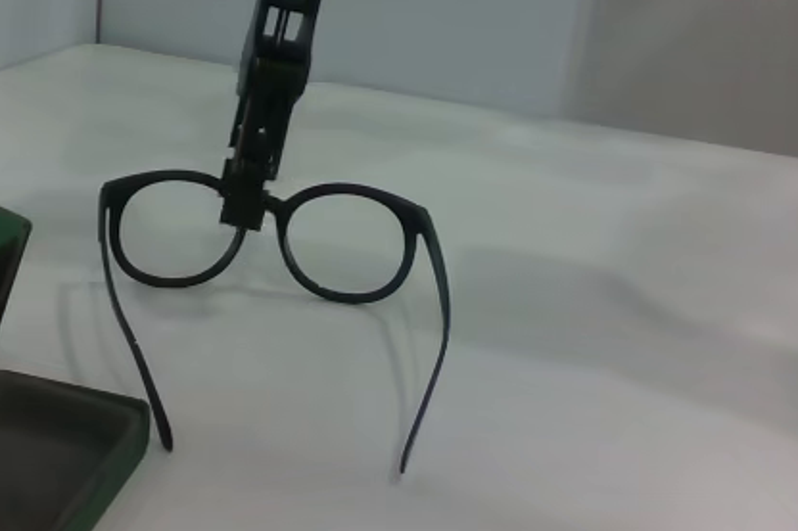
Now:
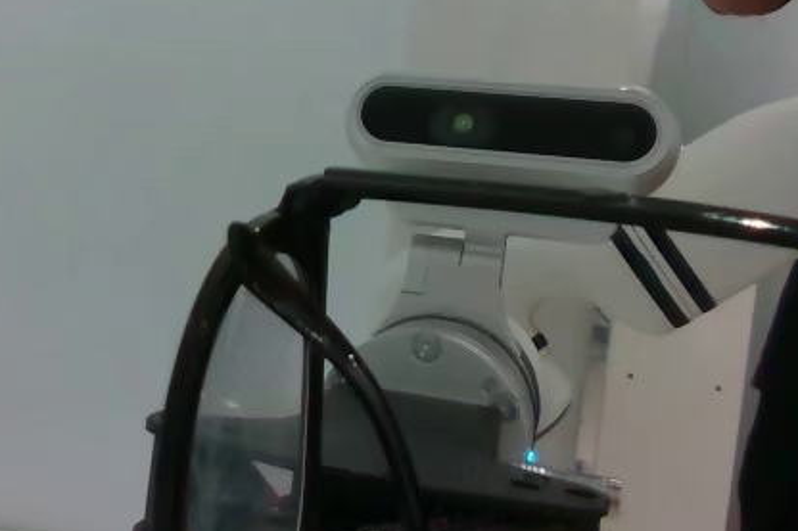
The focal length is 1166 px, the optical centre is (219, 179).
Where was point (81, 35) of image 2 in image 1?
out of view
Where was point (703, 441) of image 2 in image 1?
out of view
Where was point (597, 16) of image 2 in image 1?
out of view
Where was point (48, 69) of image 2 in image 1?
out of view
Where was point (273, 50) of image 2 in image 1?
out of view
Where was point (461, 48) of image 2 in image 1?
out of view
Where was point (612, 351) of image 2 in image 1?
out of view
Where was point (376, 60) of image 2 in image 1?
out of view
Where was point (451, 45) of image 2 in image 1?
out of view
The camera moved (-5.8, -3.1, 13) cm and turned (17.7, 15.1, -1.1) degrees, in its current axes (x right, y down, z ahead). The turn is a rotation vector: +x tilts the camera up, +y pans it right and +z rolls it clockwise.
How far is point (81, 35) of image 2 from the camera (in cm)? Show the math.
Match in image 1: out of view, so can't triangulate
Estimated depth ≈ 79.0 cm
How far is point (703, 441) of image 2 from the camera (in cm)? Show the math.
Match in image 1: out of view, so can't triangulate
Estimated depth ≈ 173.3 cm
